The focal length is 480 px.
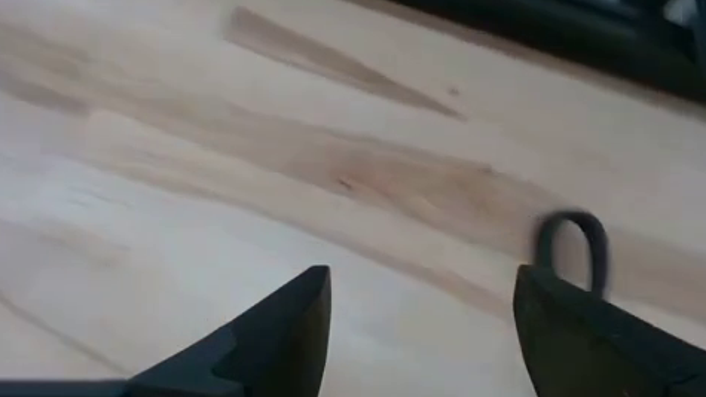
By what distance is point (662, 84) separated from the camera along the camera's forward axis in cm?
20.2

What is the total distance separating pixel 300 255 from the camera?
0.17 meters

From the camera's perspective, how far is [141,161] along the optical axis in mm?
180

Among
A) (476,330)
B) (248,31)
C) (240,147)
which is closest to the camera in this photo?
(476,330)

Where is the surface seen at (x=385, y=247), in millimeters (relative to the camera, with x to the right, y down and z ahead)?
(12, 17, 169)

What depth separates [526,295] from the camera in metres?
0.10

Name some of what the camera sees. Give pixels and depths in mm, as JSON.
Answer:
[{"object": "bare desk", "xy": [121, 128], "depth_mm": 186}]

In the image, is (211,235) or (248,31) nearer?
(211,235)

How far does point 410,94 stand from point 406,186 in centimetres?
4.4

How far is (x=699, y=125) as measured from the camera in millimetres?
200

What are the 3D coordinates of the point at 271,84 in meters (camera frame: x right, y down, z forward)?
(-0.033, -0.047, 0.199)

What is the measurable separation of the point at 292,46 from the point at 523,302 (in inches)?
6.04

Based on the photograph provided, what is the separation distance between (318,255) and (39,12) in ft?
0.53

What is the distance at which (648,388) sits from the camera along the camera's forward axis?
59 millimetres

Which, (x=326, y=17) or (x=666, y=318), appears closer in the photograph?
(x=666, y=318)

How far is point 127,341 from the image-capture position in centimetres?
15.2

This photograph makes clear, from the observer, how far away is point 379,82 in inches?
7.97

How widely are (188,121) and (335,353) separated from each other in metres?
0.10
